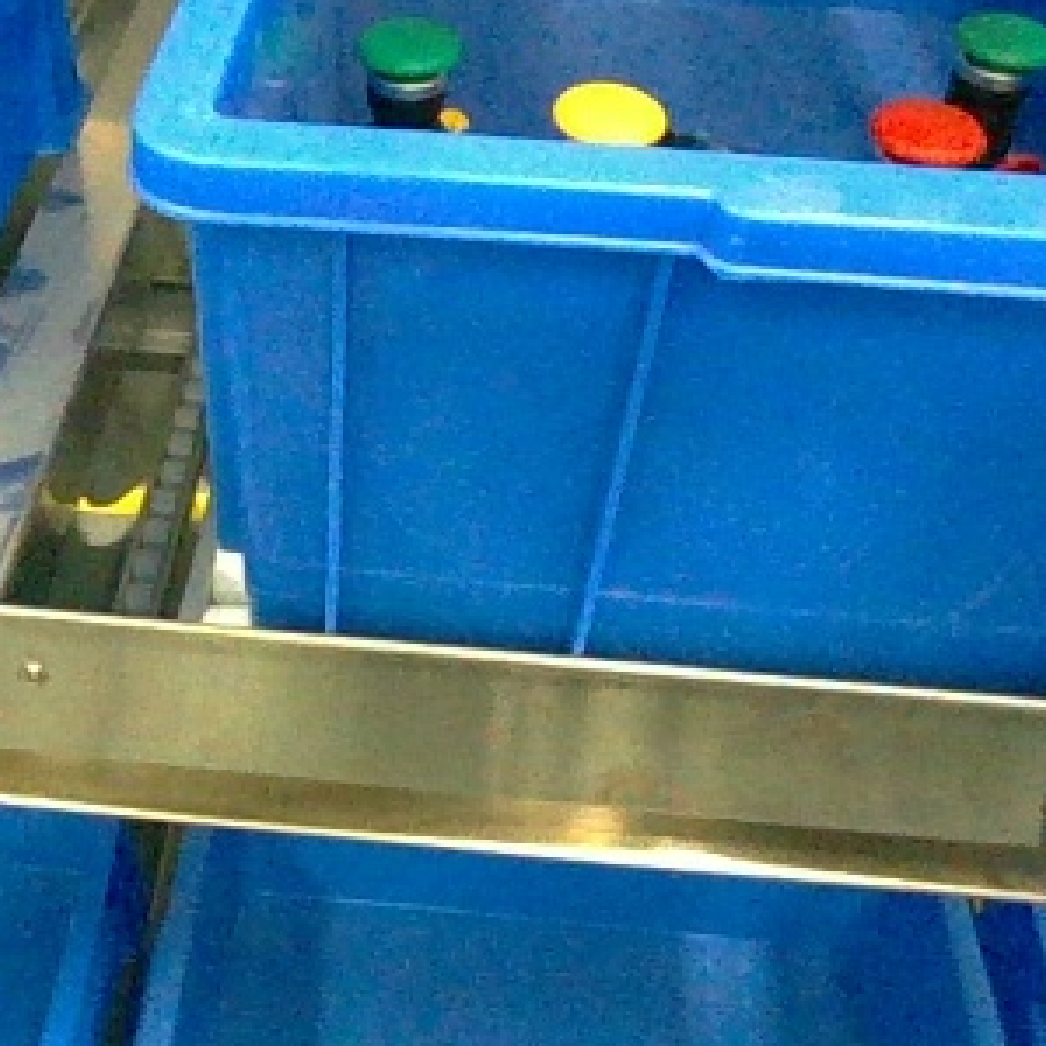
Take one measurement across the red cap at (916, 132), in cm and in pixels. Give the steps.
Actual span ~ 4.3 cm
Edge pixels: (872, 132), (981, 132)
Span in pixels = 981 - 872 = 109 px
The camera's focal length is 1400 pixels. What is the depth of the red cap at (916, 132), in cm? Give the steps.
Depth = focal length * actual span / span in pixels = 1400 * 4.3 / 109 = 55.2 cm
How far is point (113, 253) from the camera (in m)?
0.53
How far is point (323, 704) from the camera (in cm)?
35.4
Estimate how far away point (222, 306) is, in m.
0.32
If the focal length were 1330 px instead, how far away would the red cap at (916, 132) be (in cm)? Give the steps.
Depth = focal length * actual span / span in pixels = 1330 * 4.3 / 109 = 52.5 cm
